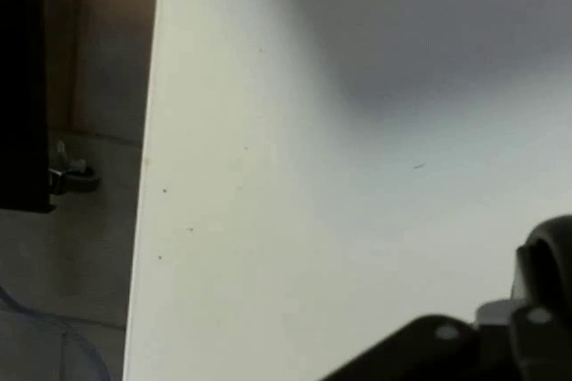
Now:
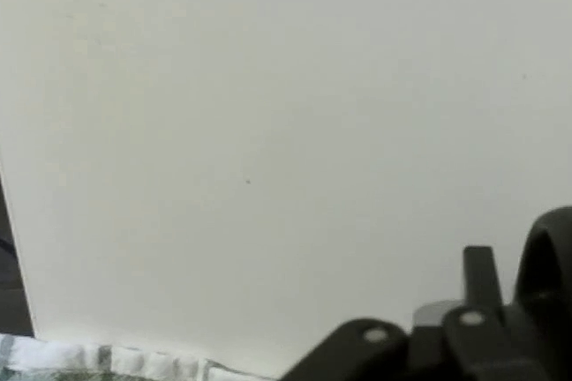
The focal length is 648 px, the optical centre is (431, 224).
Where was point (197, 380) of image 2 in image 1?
out of view
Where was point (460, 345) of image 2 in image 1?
on the gripper
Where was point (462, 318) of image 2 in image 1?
on the gripper
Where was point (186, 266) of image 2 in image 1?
out of view
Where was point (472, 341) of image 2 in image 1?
on the gripper
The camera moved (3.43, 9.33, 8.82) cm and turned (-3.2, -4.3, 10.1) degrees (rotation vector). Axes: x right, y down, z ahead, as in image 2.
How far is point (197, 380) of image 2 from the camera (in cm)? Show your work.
In image 1: out of view, so can't triangulate
Depth by eye ≈ 22.3 cm
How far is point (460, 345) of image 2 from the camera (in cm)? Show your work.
In image 1: it moves with the camera, so can't triangulate
Depth by eye ≈ 11.8 cm
